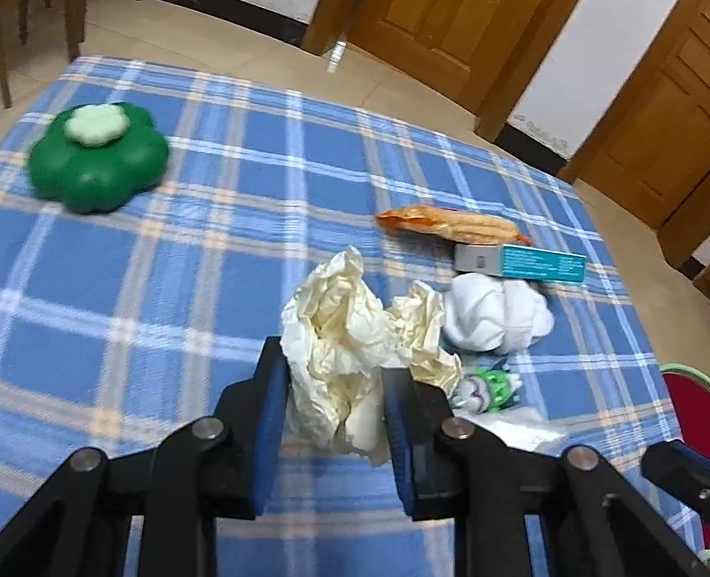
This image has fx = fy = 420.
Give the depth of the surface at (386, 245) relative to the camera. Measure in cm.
27.5
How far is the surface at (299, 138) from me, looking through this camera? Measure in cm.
31.1
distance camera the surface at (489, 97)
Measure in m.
1.699
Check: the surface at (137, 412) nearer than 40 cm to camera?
Yes
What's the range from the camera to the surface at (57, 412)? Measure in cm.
14.3
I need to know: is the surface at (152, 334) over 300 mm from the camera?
No
